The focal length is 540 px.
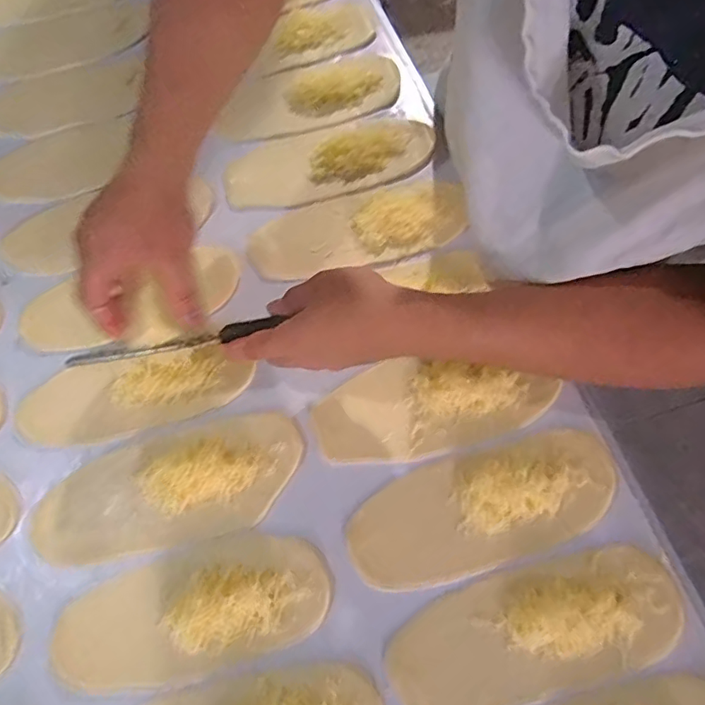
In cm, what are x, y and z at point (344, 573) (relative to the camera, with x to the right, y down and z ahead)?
(-0.7, 18.7, 46.2)

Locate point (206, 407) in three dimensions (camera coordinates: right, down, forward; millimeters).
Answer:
(-134, 50, 498)

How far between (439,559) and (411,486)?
62 millimetres

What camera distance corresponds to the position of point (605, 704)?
39.7cm

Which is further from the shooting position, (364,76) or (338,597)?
(364,76)

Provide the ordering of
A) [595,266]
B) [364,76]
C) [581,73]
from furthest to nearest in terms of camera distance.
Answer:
[364,76], [595,266], [581,73]

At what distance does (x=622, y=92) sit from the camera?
27.0cm

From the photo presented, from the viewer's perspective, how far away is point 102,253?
0.403 meters

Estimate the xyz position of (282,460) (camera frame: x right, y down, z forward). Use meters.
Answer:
(-0.061, 0.094, 0.474)

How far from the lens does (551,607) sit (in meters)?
0.413

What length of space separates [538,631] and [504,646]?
29 millimetres

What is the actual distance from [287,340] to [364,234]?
188mm

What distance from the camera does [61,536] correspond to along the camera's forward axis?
45.8 cm

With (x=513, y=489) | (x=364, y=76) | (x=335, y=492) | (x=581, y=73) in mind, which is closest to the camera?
(x=581, y=73)

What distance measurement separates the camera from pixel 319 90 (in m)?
0.621

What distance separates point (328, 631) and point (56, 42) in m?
0.763

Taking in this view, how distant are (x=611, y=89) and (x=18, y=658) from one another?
1.856 feet

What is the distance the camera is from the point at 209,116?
0.425m

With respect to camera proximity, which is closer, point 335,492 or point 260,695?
point 260,695

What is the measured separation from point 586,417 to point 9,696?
1.704 feet

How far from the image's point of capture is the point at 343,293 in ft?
1.276

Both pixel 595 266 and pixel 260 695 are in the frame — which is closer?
pixel 595 266

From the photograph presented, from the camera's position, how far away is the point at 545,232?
36.7 centimetres
